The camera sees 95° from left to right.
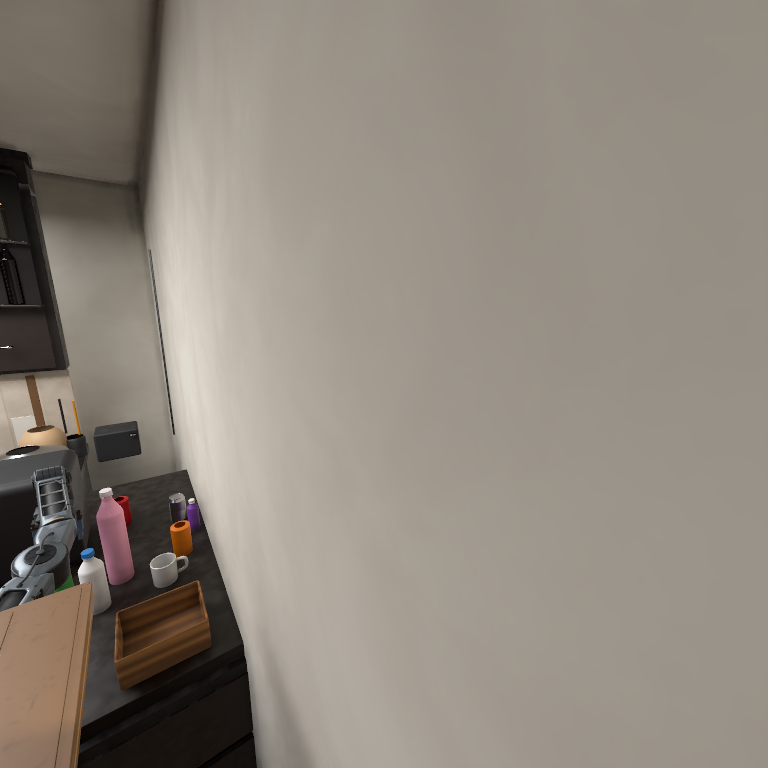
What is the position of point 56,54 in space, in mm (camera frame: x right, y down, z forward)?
(-1025, -1031, 1091)

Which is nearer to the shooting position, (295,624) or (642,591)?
(642,591)

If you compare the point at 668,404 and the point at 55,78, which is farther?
the point at 55,78

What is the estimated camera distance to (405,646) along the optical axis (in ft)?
0.965

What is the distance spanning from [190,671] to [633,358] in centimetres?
133.1

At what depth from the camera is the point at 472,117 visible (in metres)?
0.177

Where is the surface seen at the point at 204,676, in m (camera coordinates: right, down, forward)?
(-0.516, 0.841, 1.002)

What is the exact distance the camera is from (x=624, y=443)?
0.456 ft

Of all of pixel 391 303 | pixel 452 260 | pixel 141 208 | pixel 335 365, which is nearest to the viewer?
pixel 452 260

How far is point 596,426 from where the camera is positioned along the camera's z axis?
0.147 m

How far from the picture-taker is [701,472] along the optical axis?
0.396 ft

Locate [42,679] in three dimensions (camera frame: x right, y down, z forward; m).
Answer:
(-0.497, 0.430, 0.507)

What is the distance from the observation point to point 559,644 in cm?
17.4

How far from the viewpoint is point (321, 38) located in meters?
0.284

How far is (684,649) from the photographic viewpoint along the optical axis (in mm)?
131

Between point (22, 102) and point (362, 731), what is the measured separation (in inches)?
90.22

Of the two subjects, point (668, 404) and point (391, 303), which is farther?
point (391, 303)

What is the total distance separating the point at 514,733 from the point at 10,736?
0.646 m

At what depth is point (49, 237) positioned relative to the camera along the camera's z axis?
2.305m

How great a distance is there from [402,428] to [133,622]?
1.313 meters

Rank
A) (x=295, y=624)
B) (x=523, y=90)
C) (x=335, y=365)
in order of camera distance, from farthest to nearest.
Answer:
(x=295, y=624) > (x=335, y=365) > (x=523, y=90)

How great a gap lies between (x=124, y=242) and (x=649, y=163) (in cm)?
325.7

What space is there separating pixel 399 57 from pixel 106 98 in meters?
1.794
